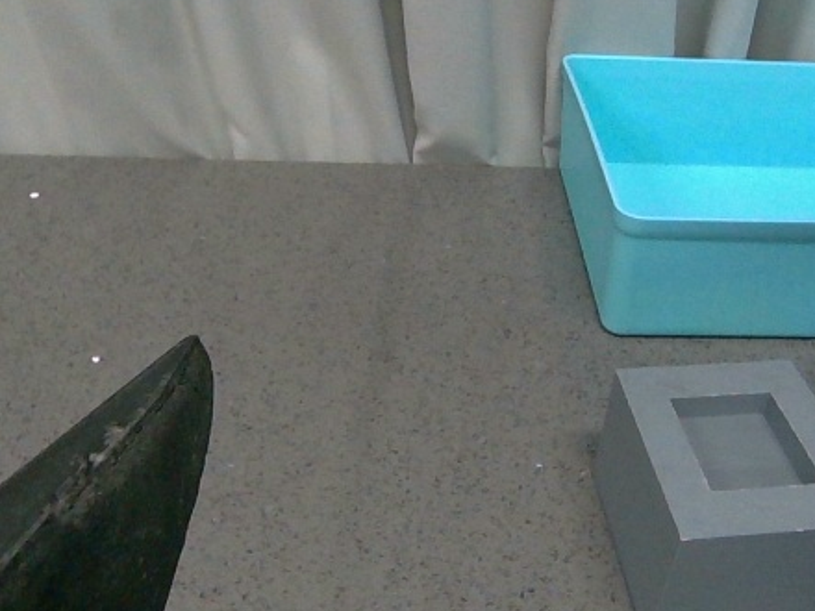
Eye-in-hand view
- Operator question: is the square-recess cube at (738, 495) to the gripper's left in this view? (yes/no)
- no
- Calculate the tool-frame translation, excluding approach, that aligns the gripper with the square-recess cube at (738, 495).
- right 4.3in, down 7.0in
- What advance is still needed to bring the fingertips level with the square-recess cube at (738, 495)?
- ~4.8in
